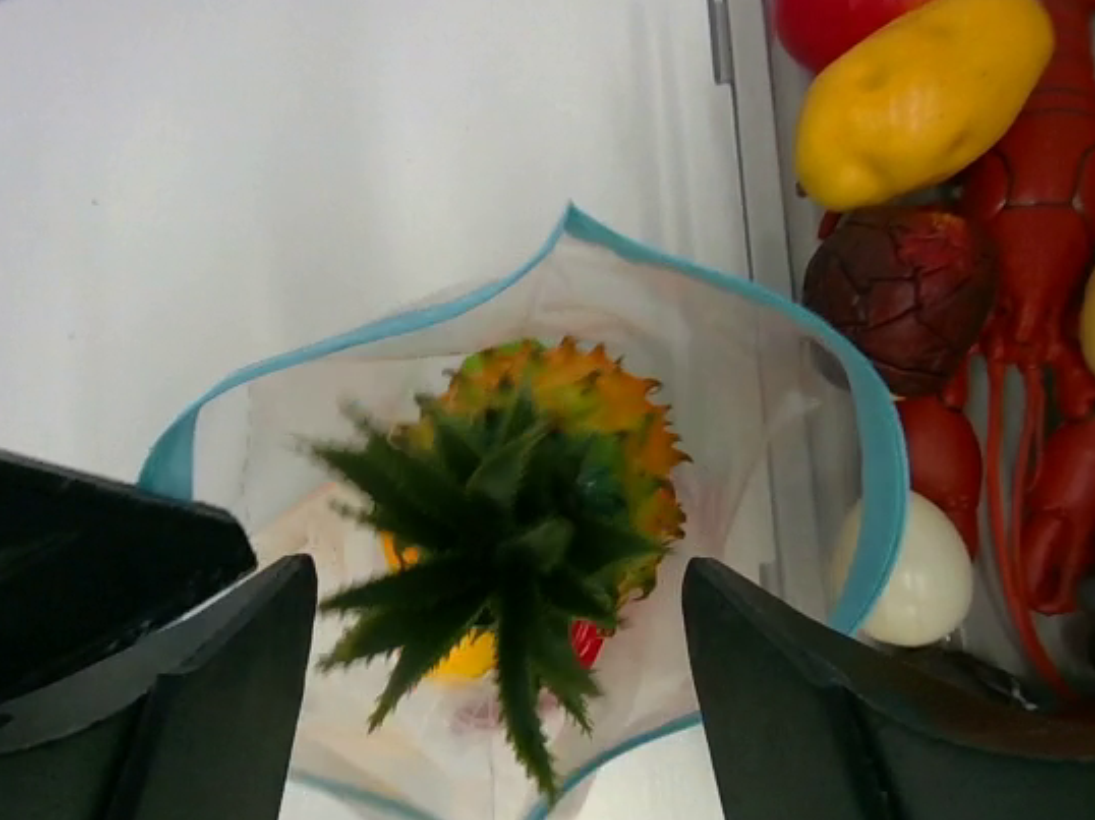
Vertically in the frame, which direction is the food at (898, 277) from the yellow fruit at (912, 104): down or up? down
Is the food less than 4 cm in width? Write 1 for yes and 0 for no. 0
